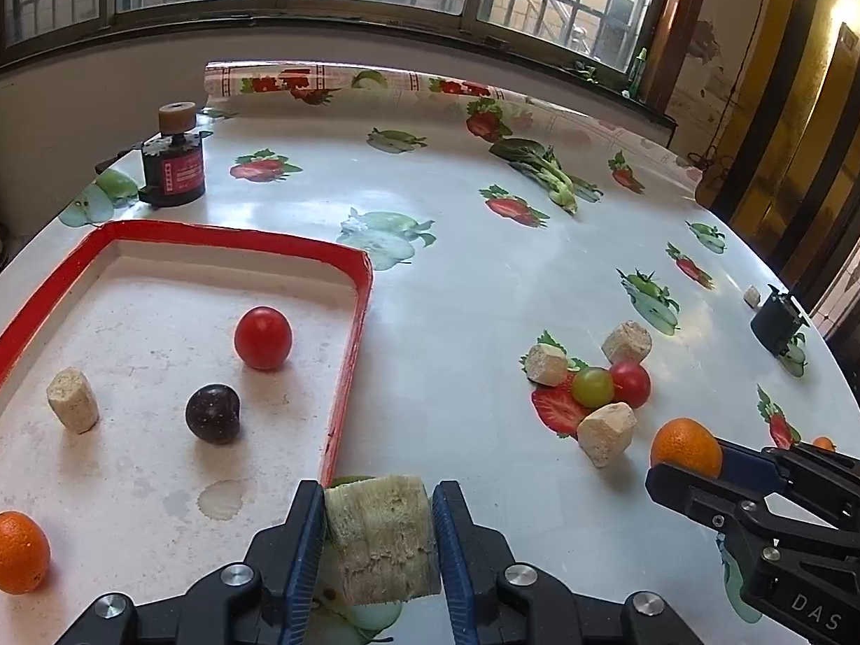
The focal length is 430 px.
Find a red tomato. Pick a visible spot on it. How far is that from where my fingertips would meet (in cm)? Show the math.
Where the fingertips would meet: at (376, 494), depth ≈ 13.1 cm
Red tomato: at (263, 338), depth ≈ 21.1 cm
Forward = object depth - fingertip depth = 21.1 - 13.1 = 8.0 cm
Right of the fingertips ≈ -5.7 cm
Down from the fingertips ≈ -5.7 cm
Total distance = sqrt(forward^2 + right^2 + down^2) = sqrt(8.0^2 + (-5.7)^2 + (-5.7)^2) = 11.4 cm
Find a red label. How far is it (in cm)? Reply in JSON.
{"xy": [173, 164], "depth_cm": 30.8}
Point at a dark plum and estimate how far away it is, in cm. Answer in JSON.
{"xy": [212, 413], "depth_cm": 18.4}
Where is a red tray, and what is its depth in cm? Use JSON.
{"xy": [354, 336], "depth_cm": 23.7}
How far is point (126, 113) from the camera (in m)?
1.12
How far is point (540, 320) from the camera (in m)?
0.30
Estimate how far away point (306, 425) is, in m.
0.21
